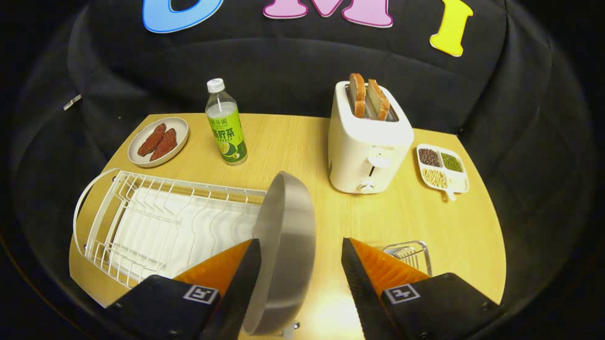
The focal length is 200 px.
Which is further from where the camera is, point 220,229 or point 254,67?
point 254,67

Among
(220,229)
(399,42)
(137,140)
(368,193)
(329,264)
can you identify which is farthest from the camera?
(137,140)

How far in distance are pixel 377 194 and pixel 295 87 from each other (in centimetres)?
40.5

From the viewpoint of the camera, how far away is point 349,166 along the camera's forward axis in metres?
0.315

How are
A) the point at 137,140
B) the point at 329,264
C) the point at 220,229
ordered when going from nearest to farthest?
the point at 329,264
the point at 220,229
the point at 137,140

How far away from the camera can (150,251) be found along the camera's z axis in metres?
0.257

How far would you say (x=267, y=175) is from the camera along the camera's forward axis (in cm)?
40.1

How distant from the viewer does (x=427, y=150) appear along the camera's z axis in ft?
1.435

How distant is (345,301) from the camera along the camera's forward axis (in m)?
0.233

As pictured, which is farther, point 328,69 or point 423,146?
point 328,69

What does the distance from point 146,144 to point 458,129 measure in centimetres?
116.0

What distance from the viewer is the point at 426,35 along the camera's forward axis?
36.7 cm

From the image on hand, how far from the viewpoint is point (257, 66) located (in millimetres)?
477

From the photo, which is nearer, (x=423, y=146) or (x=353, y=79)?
(x=353, y=79)

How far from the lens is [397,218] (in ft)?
1.087

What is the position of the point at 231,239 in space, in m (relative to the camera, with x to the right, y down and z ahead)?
(-0.115, 0.130, 0.295)

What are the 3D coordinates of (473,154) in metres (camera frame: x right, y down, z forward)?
(0.778, -0.069, 0.663)

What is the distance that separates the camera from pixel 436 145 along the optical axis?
47.7cm

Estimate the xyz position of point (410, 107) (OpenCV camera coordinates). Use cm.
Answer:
(37.5, -24.7, 59.2)

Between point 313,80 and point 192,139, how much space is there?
38.3 centimetres

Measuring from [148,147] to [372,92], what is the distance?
1.856 ft

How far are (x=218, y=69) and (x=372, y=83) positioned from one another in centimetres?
42.3

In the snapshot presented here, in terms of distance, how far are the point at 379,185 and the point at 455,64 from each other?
58.4 centimetres
